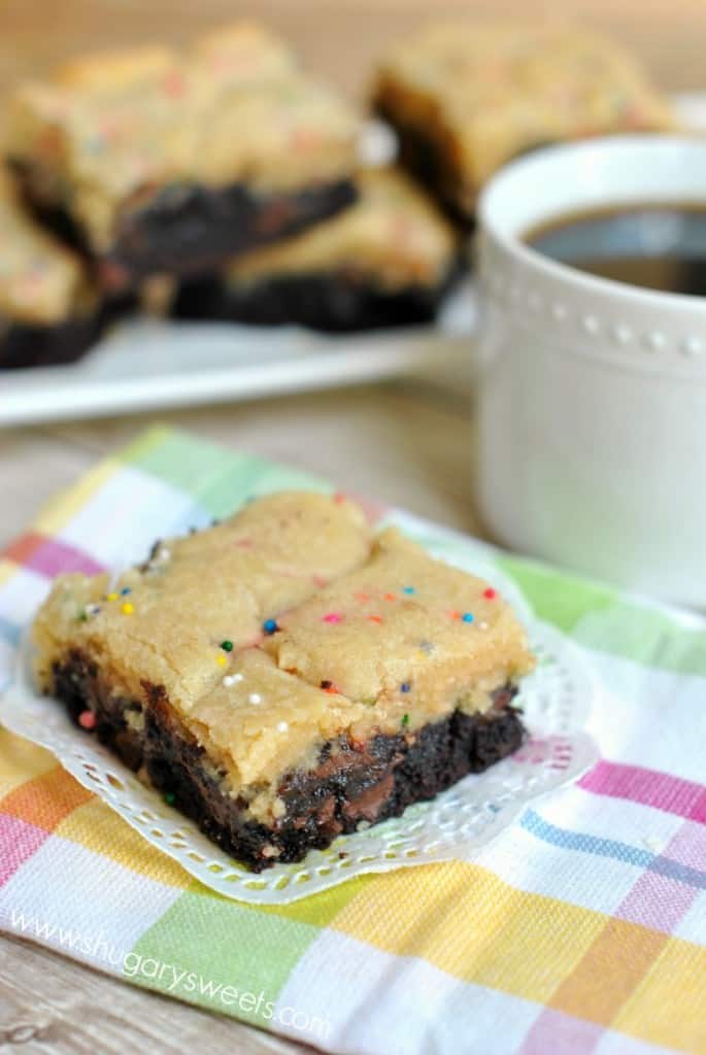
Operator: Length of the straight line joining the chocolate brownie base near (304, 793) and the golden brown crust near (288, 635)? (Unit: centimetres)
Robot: 2.7
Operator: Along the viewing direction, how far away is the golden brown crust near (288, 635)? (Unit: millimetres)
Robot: 343
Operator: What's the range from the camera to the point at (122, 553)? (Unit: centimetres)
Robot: 41.2
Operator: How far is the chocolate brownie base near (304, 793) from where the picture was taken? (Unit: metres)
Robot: 0.331
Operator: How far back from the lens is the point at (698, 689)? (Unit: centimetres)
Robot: 37.4
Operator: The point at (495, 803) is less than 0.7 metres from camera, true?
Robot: Yes.
